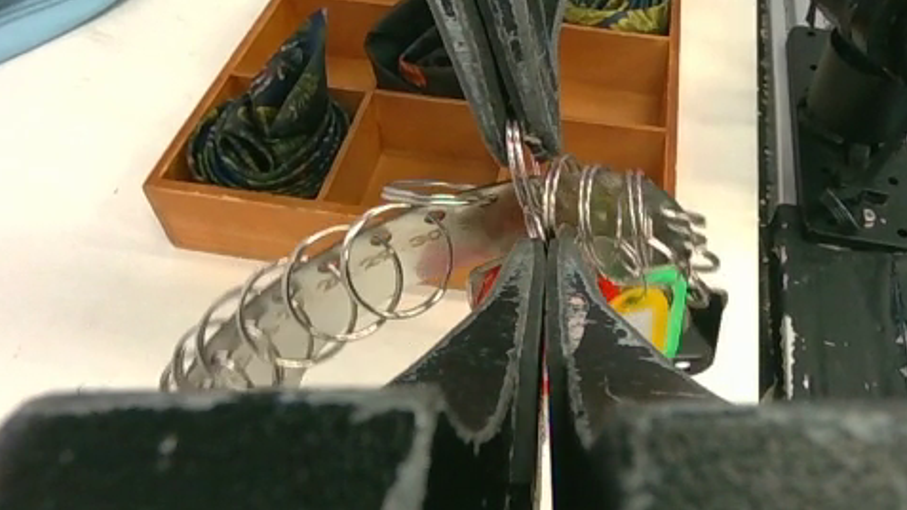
how far is the hand from the wooden tray near (x=618, y=75) at the finger tips
[inches] Number only. 13.3
